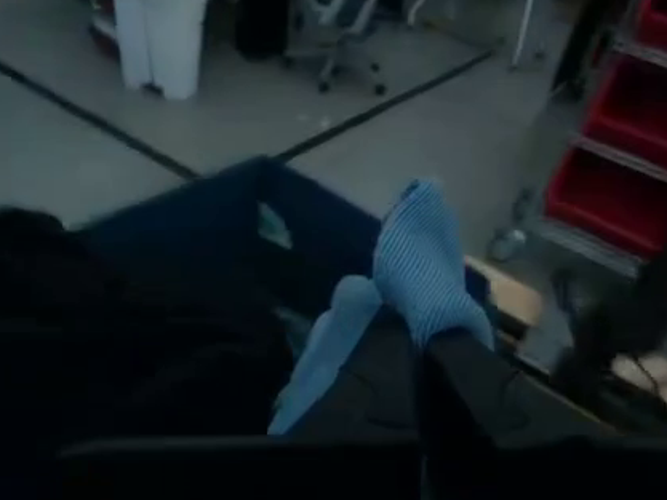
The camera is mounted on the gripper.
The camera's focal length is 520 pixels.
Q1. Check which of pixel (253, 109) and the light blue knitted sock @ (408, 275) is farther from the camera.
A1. pixel (253, 109)

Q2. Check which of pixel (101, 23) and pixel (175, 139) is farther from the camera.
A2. pixel (101, 23)

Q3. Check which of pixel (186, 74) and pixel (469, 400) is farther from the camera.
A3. pixel (186, 74)

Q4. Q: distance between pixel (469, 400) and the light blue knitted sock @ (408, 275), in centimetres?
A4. 4cm

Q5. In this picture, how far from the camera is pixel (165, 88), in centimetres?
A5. 238cm

